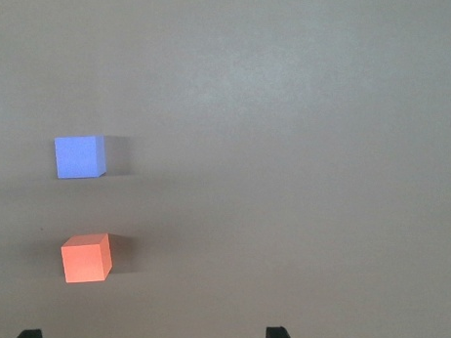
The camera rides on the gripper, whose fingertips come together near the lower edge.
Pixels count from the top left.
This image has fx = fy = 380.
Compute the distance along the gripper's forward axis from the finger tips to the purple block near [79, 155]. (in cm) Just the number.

40.7

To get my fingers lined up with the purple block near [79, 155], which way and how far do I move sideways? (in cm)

13.4 left

